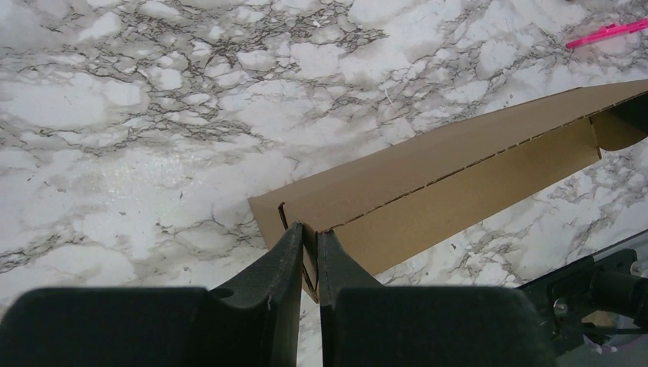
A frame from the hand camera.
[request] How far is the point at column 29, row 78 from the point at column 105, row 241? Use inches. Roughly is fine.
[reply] Straight line: 6 in.
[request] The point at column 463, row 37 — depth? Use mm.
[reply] I'd say 443 mm.
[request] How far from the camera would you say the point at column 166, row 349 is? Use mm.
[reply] About 30 mm from the camera.
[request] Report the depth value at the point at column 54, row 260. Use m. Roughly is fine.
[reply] It's roughly 0.30 m from the lens.
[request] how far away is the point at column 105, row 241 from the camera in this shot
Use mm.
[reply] Estimated at 314 mm.
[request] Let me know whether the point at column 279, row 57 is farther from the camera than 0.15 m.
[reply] Yes.
